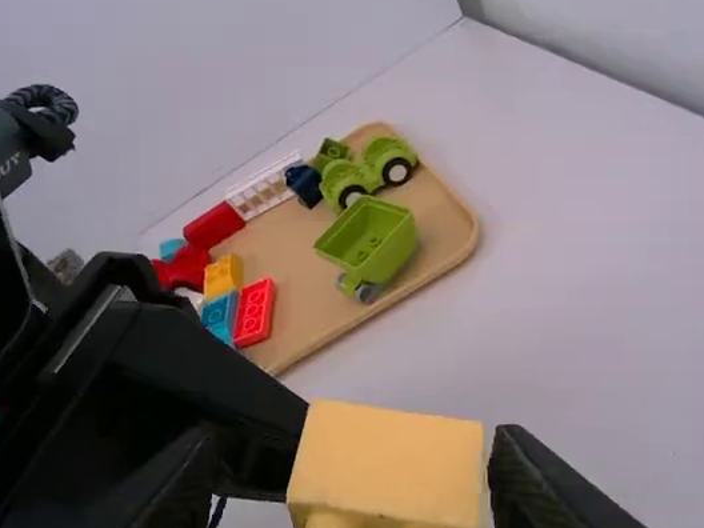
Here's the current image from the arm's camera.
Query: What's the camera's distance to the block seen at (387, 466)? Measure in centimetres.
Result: 8.9 centimetres from the camera.
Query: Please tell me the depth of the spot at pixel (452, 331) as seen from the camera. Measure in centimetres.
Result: Roughly 36.3 centimetres.
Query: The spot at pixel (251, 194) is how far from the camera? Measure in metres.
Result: The spot at pixel (251, 194) sits about 0.581 metres away.
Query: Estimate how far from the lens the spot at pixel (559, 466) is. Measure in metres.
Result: Its depth is about 0.074 metres.
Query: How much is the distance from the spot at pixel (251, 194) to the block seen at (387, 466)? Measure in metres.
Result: ~0.519 metres
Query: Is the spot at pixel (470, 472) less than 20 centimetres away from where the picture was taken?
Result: Yes.
